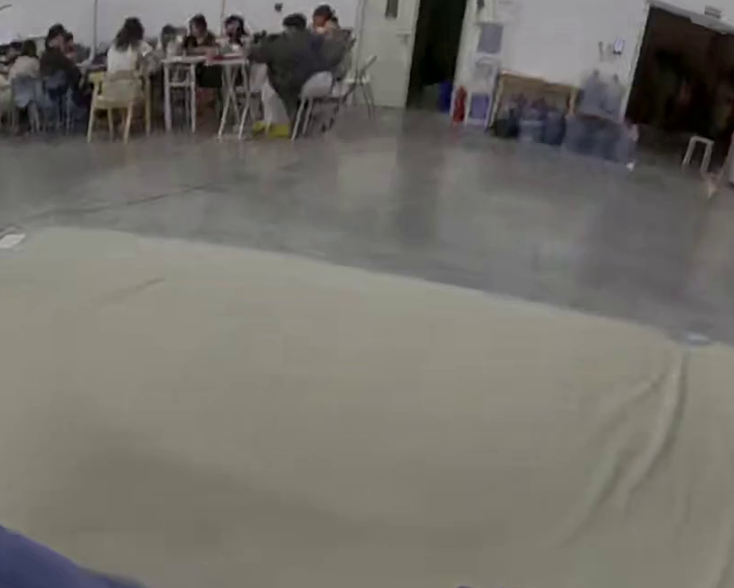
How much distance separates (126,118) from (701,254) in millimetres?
5383

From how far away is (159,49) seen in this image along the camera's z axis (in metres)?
5.020

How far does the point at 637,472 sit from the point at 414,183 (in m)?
3.312

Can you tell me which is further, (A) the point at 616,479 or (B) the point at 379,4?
(B) the point at 379,4

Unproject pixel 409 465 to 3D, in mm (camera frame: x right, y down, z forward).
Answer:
(48, 212, 613)

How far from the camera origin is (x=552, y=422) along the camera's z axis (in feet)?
2.263

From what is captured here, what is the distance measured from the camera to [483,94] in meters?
5.959

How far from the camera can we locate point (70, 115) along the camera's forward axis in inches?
198.30

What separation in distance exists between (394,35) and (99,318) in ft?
20.738

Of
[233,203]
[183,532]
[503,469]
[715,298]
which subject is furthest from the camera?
[233,203]

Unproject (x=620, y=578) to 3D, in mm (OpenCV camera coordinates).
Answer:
(268, 309, 450)

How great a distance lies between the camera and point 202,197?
321.3 centimetres

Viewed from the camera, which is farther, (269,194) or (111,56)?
(111,56)

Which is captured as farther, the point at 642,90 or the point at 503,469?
the point at 642,90

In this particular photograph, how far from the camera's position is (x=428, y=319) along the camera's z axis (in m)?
0.934

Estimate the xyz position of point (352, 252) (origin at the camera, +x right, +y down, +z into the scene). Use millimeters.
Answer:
(-73, -206, 2589)

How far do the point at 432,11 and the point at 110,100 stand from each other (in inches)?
155.09

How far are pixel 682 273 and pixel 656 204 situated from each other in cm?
157.2

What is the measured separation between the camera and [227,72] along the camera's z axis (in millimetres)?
4618

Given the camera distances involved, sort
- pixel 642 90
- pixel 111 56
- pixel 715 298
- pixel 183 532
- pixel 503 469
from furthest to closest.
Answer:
pixel 642 90
pixel 111 56
pixel 715 298
pixel 503 469
pixel 183 532

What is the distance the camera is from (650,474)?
0.589 metres

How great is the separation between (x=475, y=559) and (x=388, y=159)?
4039mm

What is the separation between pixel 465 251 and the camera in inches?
105.90
